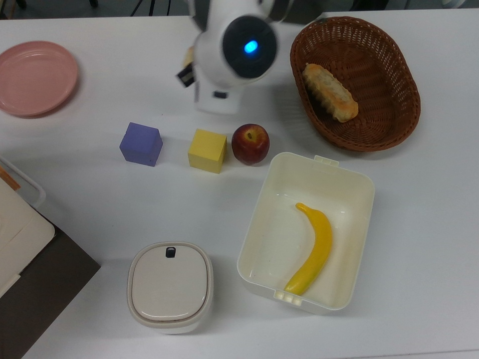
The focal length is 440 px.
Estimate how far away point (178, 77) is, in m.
0.75
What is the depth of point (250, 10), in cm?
50.1
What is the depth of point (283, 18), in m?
0.57
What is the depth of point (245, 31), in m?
0.50
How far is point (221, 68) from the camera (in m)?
0.52
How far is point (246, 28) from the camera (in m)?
0.50
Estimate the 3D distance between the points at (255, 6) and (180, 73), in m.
0.28
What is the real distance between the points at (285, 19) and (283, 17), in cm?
0.6
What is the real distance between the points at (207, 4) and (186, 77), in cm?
23.4
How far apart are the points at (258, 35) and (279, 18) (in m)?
0.09
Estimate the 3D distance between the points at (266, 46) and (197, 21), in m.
0.10
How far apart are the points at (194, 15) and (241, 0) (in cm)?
7.3
